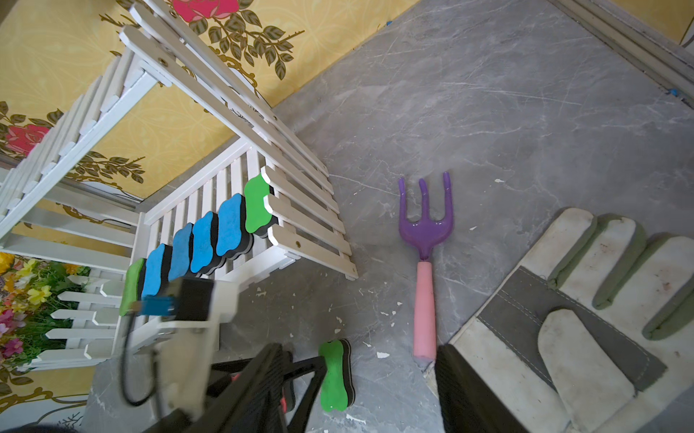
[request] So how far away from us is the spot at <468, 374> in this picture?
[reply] 0.076 m
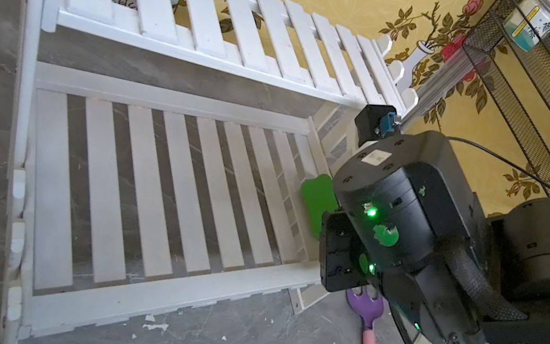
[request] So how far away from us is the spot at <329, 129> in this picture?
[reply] 0.494 m
